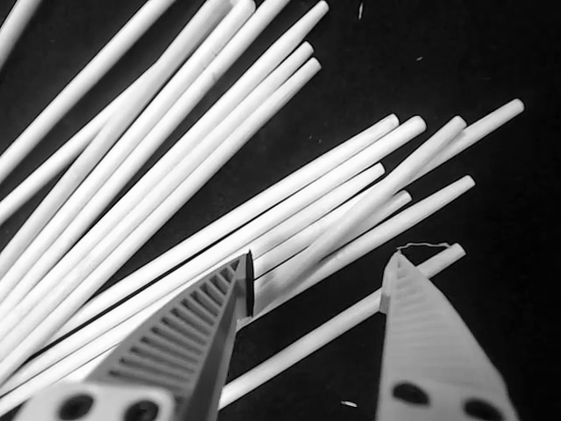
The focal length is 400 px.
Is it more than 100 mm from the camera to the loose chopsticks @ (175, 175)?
Yes.
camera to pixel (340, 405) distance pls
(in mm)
135
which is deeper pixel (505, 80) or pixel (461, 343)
pixel (505, 80)
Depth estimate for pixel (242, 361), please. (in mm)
138
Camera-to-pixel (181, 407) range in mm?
70
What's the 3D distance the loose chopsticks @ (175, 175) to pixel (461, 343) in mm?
99
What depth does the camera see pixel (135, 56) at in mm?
138
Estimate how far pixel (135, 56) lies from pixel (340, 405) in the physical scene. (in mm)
138
